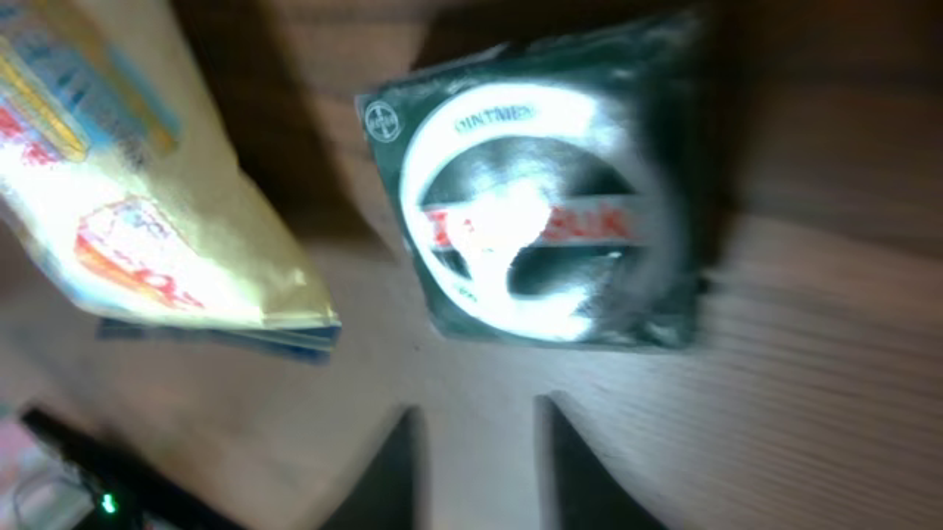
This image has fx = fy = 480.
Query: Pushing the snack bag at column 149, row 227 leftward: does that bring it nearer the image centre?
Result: no
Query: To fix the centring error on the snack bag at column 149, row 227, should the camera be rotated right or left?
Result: left
